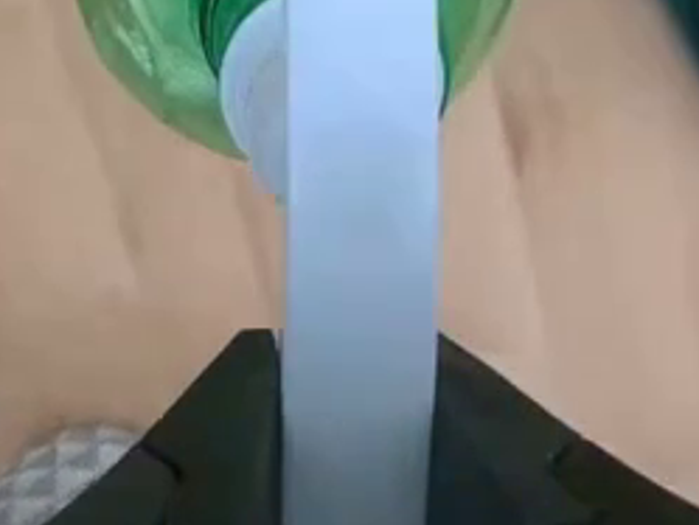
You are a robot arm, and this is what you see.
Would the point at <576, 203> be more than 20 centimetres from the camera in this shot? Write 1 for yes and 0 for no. 1
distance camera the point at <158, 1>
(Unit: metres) 0.138 metres.
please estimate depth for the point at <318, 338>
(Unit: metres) 0.081 metres.
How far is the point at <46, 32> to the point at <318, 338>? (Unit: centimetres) 25.7 centimetres.
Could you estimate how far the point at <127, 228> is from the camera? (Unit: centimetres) 32.4 centimetres.
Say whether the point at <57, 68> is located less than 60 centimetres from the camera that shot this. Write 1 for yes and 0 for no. 1
